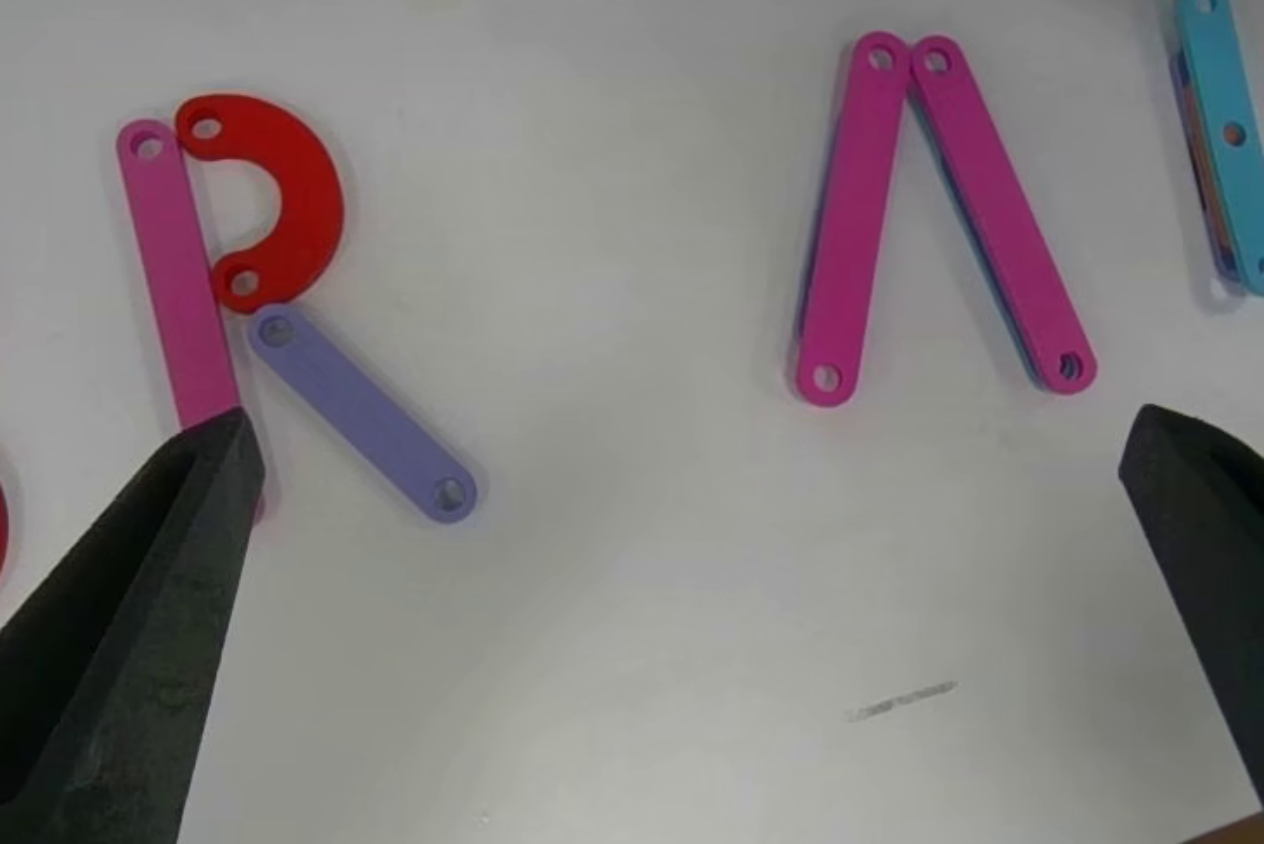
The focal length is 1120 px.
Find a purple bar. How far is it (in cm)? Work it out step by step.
Position in the image: (361, 415)
Edges: (259, 312), (469, 514)
Apparent size = √((469 - 259)² + (514 - 312)²) = 291 px
Physical size ≈ 8.8 cm
Depth = focal length · physical size / apparent size = 1120 · 8.8 / 291 = 33.9 cm
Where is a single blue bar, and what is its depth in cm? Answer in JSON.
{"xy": [1231, 139], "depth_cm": 40.0}
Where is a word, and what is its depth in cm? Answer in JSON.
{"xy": [854, 224], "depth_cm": 36.5}
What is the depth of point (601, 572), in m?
0.349
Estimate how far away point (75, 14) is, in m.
0.347
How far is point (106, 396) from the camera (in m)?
0.333
